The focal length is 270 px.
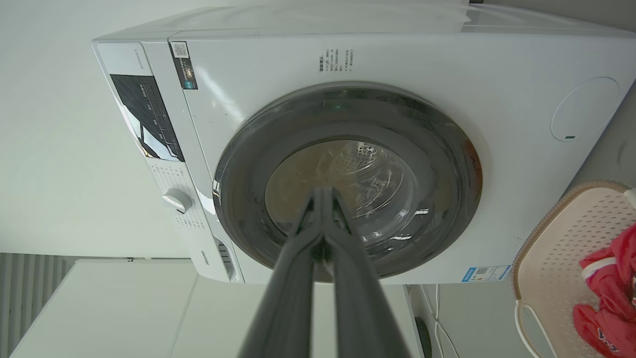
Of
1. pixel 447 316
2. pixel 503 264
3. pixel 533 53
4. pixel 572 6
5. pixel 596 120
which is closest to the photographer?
pixel 533 53

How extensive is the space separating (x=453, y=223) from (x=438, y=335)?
0.955 metres

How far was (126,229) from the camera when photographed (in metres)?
1.437

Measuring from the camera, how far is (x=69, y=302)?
1327mm

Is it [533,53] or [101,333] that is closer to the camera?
[533,53]

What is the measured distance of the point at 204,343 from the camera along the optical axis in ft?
3.755

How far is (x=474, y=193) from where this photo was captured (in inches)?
18.54

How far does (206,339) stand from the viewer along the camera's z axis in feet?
3.792

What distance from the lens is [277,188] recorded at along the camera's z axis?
20.69 inches

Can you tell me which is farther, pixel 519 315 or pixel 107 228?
pixel 107 228

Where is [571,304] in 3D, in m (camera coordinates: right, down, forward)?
(0.471, 0.233, 0.472)

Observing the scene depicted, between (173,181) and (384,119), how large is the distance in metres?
0.408

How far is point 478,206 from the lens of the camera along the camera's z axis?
489 mm

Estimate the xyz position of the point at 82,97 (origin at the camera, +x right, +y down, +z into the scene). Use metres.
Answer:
(-0.915, -0.317, 1.011)

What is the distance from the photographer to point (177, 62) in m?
0.373

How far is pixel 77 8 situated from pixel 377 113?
1.092 m

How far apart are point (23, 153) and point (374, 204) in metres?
1.577

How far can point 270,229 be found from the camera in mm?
567

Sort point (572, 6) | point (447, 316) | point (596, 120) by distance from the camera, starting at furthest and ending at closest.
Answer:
point (447, 316), point (572, 6), point (596, 120)

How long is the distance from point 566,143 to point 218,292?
1447mm

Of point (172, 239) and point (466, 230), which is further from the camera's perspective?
point (172, 239)

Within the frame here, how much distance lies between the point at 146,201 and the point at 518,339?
1.552 meters

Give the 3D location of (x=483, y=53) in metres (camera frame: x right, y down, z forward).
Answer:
(0.228, -0.173, 0.365)
